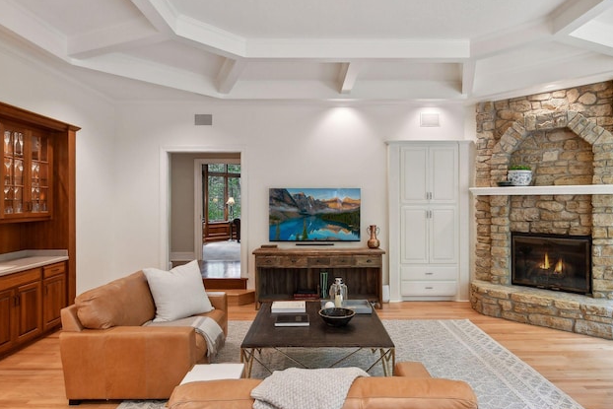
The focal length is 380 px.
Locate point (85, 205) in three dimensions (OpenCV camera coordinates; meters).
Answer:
(-2.82, 0.01, 4.81)

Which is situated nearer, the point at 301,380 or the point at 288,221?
the point at 301,380

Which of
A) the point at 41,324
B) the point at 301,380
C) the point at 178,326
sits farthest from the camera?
the point at 41,324

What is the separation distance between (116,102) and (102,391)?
13.9 feet

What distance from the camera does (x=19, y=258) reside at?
4190mm

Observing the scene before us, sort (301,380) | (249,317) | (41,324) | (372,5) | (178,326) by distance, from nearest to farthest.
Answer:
(301,380), (178,326), (372,5), (41,324), (249,317)

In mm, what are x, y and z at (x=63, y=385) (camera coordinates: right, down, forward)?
(-1903, 1420, 2958)

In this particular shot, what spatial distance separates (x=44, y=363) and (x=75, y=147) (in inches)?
96.6

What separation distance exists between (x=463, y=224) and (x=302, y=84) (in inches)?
120

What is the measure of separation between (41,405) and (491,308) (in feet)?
15.4

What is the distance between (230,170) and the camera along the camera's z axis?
12.6 metres

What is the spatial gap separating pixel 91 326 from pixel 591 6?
452cm

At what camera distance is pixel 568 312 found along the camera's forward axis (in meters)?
4.23

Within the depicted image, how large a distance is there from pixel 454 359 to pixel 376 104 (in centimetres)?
356

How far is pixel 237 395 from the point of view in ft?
4.31

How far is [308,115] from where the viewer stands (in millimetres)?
5586

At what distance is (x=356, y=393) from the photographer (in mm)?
1328

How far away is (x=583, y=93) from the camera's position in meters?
4.59

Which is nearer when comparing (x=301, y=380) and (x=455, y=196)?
(x=301, y=380)

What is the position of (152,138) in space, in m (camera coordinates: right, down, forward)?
(-2.27, -0.97, 5.57)

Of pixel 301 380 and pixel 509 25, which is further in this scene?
pixel 509 25

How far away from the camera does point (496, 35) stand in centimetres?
390

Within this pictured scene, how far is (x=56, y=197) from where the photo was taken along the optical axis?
443cm
